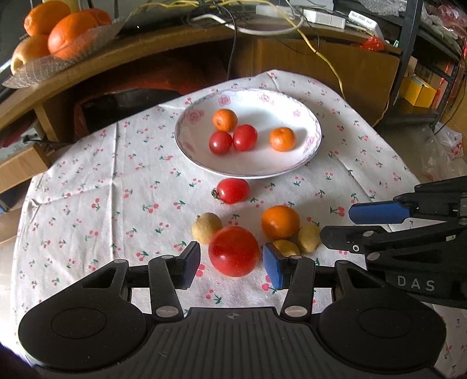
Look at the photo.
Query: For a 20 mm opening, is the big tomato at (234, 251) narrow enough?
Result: no
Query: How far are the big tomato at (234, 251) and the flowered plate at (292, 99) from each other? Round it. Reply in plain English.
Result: The direct distance between the big tomato at (234, 251) and the flowered plate at (292, 99) works out to 24 cm.
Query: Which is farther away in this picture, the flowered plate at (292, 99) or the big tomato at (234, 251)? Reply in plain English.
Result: Between the flowered plate at (292, 99) and the big tomato at (234, 251), the object deeper in the scene is the flowered plate.
